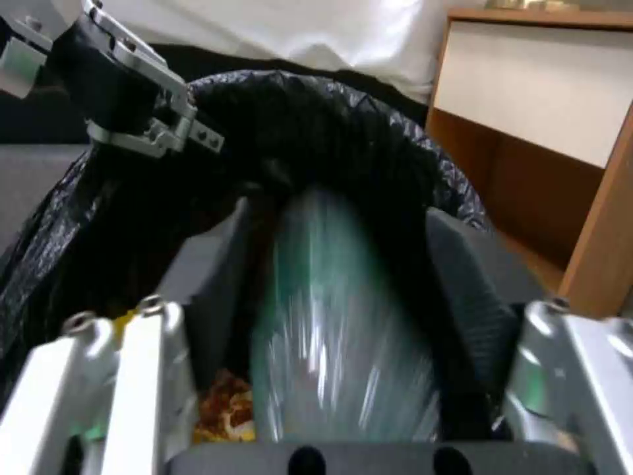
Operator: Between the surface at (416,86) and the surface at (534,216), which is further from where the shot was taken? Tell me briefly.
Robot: The surface at (534,216) is deeper.
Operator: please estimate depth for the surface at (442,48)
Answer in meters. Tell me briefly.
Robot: Close to 0.694 metres.
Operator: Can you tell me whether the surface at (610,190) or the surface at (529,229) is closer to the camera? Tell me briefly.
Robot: Looks like the surface at (610,190).
